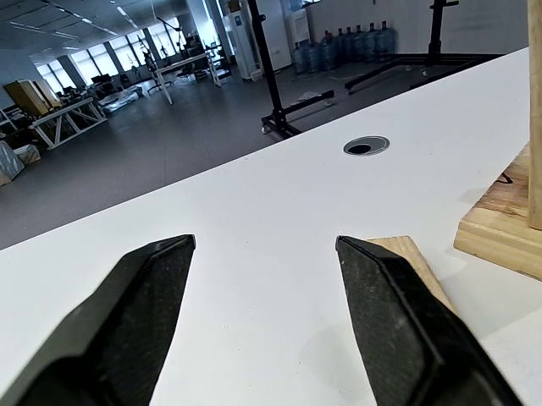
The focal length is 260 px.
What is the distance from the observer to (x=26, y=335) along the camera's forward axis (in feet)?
0.82

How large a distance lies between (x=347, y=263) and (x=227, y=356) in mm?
134

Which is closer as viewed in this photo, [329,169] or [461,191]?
[461,191]

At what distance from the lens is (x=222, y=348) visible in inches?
7.39

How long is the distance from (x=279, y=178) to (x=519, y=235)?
25.2cm

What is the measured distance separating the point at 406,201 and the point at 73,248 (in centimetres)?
43.0

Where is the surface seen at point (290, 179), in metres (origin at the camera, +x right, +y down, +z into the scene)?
(0.027, -0.056, 0.347)

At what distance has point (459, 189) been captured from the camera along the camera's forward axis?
0.25m

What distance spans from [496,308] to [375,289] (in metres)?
0.15

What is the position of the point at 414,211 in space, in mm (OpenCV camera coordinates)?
(134, -9, 240)

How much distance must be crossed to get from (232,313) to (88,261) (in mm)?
232

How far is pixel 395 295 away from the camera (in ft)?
0.20

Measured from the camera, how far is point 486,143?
291 millimetres

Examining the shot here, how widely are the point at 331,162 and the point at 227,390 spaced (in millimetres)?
288

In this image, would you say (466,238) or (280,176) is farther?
(280,176)

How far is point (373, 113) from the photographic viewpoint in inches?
17.36

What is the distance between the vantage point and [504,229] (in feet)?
0.55

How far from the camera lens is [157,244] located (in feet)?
0.27

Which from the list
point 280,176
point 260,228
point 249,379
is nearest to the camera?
point 249,379

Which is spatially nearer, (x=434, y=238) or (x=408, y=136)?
(x=434, y=238)

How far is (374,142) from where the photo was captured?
1.196 feet

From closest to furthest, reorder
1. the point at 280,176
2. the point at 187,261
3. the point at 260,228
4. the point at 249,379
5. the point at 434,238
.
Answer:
the point at 187,261
the point at 249,379
the point at 434,238
the point at 260,228
the point at 280,176

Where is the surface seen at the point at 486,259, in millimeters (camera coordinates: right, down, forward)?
(154, 27, 184)
